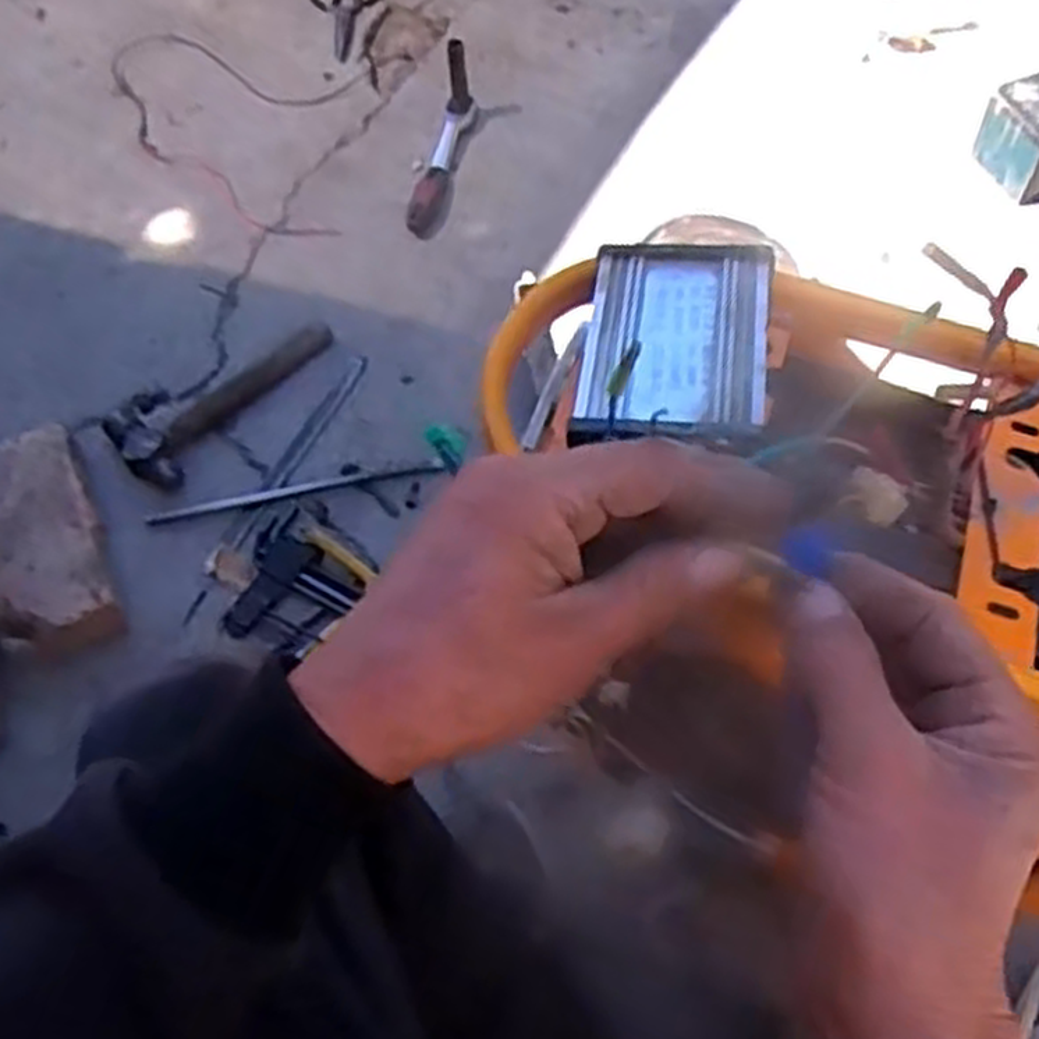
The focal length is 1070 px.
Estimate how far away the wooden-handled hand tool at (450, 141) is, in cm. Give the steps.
Edges: (463, 45), (416, 237)
Physical size across the view: about 23.7 cm
Apparent size = sqrt((463 - 416)^2 + (237 - 45)^2) = 198 px
Distance = focal length * physical size / apparent size = 1070 * 23.7 / 198 = 128.1 cm
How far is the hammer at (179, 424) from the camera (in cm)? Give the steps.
Edges: (127, 466), (324, 323)
Physical size across the view: about 25.7 cm
Apparent size = sqrt((324 - 127)^2 + (466 - 323)^2) = 243 px
Distance = focal length * physical size / apparent size = 1070 * 25.7 / 243 = 113.2 cm
